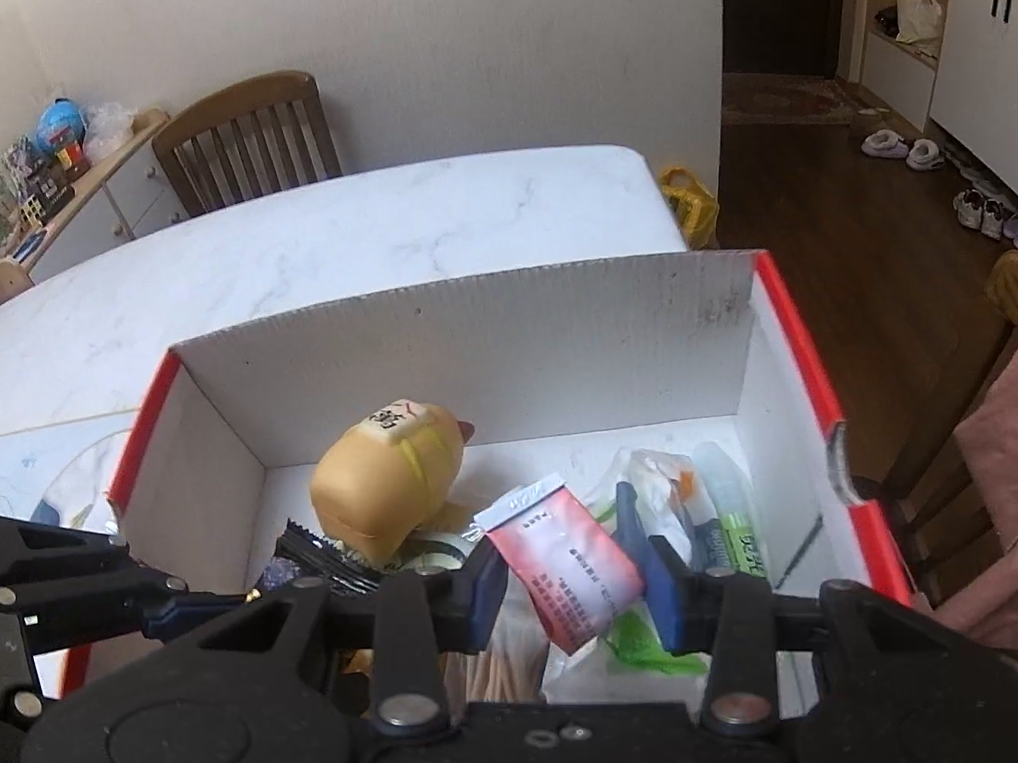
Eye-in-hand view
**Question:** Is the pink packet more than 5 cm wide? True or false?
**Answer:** false

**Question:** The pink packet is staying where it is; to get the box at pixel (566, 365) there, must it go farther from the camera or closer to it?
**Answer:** closer

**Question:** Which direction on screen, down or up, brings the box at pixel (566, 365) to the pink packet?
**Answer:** down

